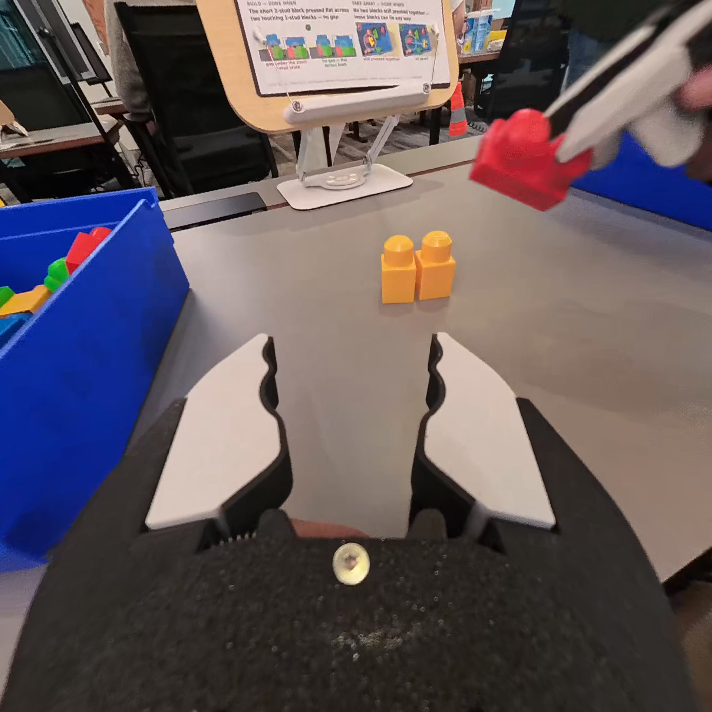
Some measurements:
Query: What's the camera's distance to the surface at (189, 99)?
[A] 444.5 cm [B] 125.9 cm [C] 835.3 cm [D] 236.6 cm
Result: B
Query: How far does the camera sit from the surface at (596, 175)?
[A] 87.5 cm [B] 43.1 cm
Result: B
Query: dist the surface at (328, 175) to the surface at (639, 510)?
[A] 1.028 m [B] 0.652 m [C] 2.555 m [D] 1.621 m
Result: B
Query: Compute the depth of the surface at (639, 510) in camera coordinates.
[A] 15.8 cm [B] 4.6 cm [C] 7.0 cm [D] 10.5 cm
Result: A
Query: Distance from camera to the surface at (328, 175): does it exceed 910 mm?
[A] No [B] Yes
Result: A
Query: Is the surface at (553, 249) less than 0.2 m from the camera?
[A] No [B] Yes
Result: A
